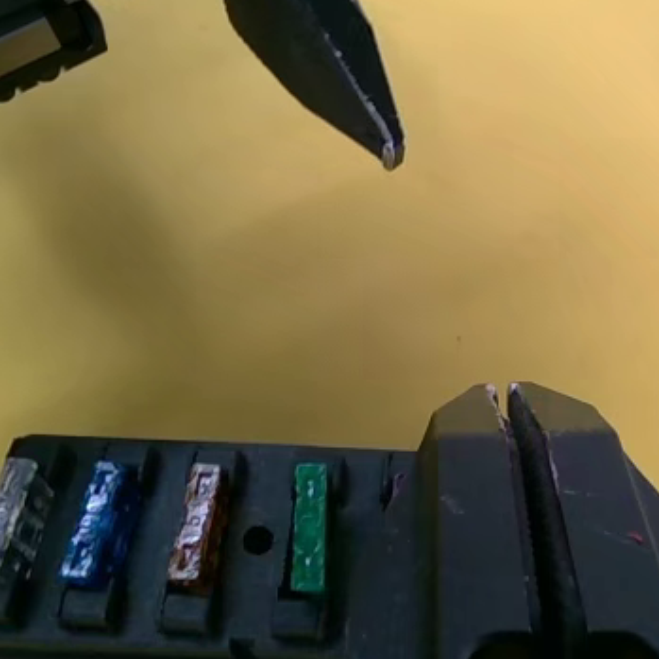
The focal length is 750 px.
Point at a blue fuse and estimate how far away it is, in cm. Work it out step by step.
Pixel: (104, 529)
Edge pixels: (85, 587), (125, 467)
Span in pixels = sqrt((125 - 85)^2 + (587 - 467)^2) = 126 px
Actual span ≈ 2.0 cm
Depth = focal length * actual span / span in pixels = 750 * 2.0 / 126 = 11.9 cm
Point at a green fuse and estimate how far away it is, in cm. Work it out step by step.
Pixel: (310, 539)
Edge pixels: (308, 593), (311, 463)
Span in pixels = sqrt((311 - 308)^2 + (593 - 463)^2) = 130 px
Actual span ≈ 2.2 cm
Depth = focal length * actual span / span in pixels = 750 * 2.2 / 130 = 12.7 cm
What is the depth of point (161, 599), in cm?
11.9
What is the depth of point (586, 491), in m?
0.07
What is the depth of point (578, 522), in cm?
6.7
